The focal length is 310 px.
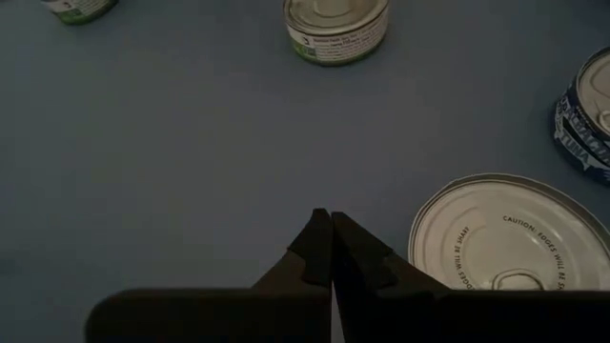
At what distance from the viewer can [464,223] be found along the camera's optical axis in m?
0.15

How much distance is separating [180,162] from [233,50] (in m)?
0.12

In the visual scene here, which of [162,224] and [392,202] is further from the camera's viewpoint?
[162,224]

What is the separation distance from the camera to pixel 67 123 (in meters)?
0.28

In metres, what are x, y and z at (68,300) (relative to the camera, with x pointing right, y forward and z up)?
(-0.158, 0.202, -0.084)

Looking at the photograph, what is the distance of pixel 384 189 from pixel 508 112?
100 millimetres

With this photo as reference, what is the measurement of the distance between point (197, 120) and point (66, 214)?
0.405ft

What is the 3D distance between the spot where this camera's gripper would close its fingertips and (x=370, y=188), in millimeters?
96

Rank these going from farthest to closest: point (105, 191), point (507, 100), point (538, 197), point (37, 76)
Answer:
point (37, 76) > point (105, 191) > point (507, 100) > point (538, 197)

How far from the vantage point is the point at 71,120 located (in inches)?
11.25

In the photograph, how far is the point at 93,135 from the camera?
271mm

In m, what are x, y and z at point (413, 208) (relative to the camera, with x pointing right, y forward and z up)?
(0.065, 0.188, -0.021)

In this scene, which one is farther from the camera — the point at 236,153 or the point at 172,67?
the point at 172,67

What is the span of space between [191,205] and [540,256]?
20.4 cm

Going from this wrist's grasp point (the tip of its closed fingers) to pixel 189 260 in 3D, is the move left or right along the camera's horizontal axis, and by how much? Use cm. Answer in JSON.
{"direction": "left", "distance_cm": 8.6}

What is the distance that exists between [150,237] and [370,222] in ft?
0.49

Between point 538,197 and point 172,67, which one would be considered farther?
point 172,67

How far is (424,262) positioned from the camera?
143 millimetres

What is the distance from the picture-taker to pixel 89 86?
1.001ft

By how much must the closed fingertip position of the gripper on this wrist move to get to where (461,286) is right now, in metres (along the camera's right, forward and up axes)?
(0.059, 0.026, -0.031)

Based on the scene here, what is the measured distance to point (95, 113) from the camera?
0.932 ft

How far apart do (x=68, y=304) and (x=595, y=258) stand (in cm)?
29.3

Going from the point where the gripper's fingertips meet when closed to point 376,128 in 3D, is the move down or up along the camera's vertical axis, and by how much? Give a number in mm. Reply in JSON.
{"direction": "up", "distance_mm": 52}

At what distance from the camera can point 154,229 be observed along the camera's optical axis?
0.21m

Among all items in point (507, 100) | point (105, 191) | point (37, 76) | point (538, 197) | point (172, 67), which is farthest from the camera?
point (37, 76)

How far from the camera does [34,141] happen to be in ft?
0.92

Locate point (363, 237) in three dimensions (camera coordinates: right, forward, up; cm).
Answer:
(1.5, 8.3, -1.7)
